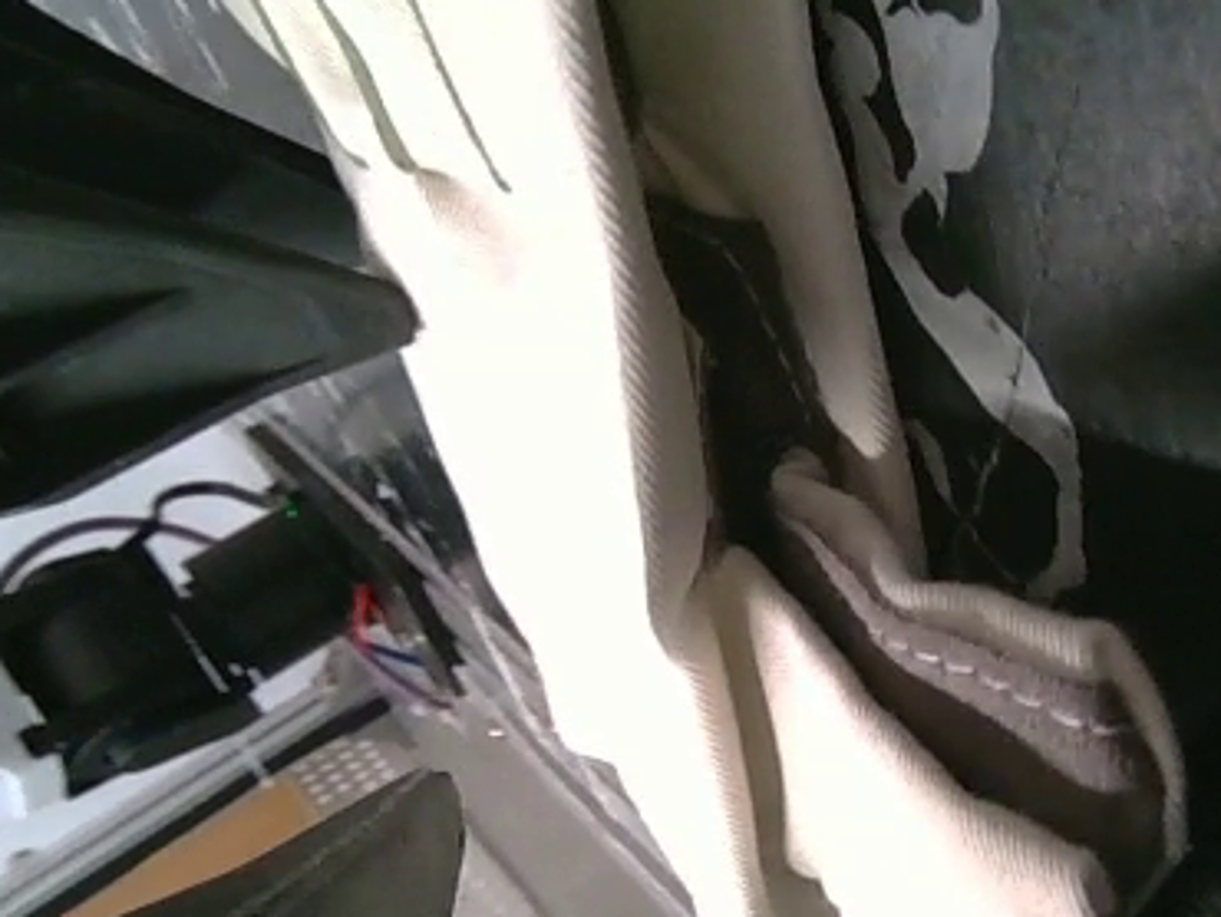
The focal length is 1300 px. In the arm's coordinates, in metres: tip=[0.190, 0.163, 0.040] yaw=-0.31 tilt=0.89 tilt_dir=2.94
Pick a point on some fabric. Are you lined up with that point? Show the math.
Fabric: at (674, 674)
Where the gripper would land if it went straight down: (789, 790)
Gap right in the image ~ -0.014 m
Gap up in the image ~ 0.013 m
Image right, in the arm's axes = (cos(yaw), sin(yaw)) = (cos(-0.31), sin(-0.31)) = (0.952, -0.305)
Image up, in the arm's axes = (-sin(yaw), cos(yaw)) = (0.305, 0.952)
Move = gap right * image right + gap up * image up = -0.014 * (0.952, -0.305) + 0.013 * (0.305, 0.952) = (-0.009, 0.017) m
Goal = tip + move = (0.190, 0.163) + (-0.009, 0.017) = (0.181, 0.180) m
Length of the move = sqrt((-0.009)**2 + 0.017**2) = 0.019 m
Lined up (within 0.02 m)? 0.019 < 0.02, so yes
